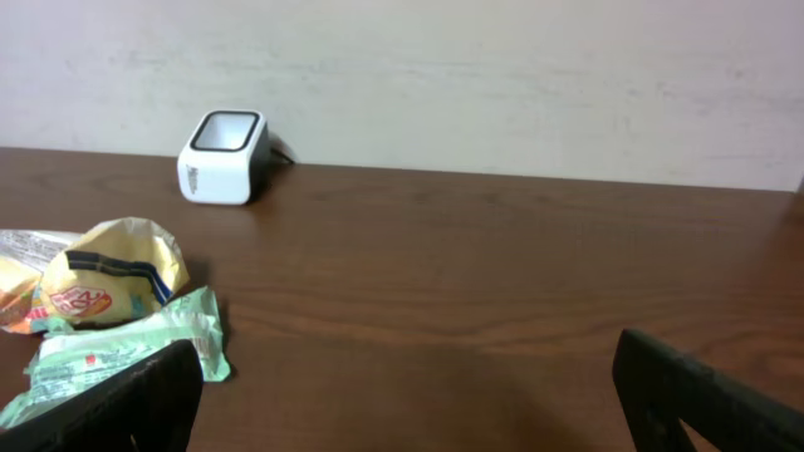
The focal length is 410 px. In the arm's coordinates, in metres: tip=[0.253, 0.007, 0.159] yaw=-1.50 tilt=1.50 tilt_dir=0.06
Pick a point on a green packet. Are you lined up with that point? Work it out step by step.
Green packet: pixel (82, 357)
Going straight down, the gripper lands: below the picture
Offset right in the picture ≈ -0.199 m
Offset up in the picture ≈ 0.118 m
Picture right, in the arm's axes = (cos(yaw), sin(yaw)) = (cos(-1.50), sin(-1.50)) = (0.071, -0.997)
Picture up, in the arm's axes = (-sin(yaw), cos(yaw)) = (0.997, 0.071)
Move = offset right × picture right + offset up × picture up = -0.199 × (0.071, -0.997) + 0.118 × (0.997, 0.071) = (0.104, 0.207) m
New position = tip + move = (0.253, 0.007) + (0.104, 0.207) = (0.357, 0.214) m
Length of the move = √(0.104² + 0.207²) = 0.232 m
Lined up (within 0.02 m)? 0.232 ≥ 0.02, so no
